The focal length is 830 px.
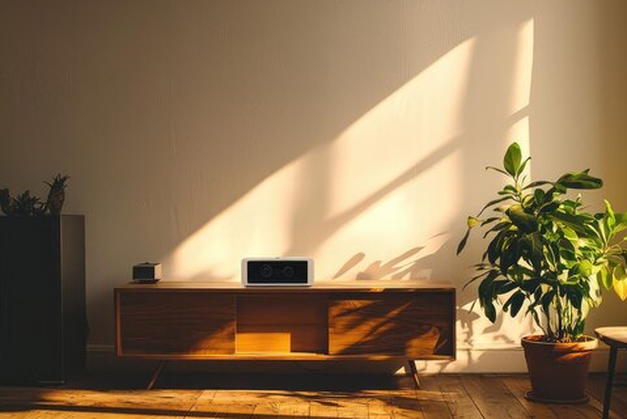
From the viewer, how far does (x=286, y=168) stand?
4.40 m

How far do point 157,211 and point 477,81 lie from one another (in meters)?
1.81

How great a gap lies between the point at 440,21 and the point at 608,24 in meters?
0.87

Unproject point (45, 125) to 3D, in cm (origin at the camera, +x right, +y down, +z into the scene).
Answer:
(-143, -45, 449)

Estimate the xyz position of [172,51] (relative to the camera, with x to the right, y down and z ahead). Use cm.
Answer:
(-75, -83, 444)

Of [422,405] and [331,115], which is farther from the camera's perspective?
[331,115]

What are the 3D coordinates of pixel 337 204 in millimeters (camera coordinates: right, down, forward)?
(124, -24, 4374)

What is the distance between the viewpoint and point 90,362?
446 cm

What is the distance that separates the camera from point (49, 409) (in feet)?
12.1

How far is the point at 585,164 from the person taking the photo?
14.0ft

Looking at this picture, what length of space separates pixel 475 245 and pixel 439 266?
220 mm

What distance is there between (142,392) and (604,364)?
2.35m

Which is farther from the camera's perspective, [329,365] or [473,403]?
[329,365]

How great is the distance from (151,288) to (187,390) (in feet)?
1.72

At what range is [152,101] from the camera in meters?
4.44

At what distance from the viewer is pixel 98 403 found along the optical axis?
3.77 m

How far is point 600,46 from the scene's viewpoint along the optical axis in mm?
4278

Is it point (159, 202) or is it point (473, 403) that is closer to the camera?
point (473, 403)

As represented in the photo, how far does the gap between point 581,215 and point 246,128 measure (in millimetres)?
1787

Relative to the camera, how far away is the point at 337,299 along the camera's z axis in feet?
13.1

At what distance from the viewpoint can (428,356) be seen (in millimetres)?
3980
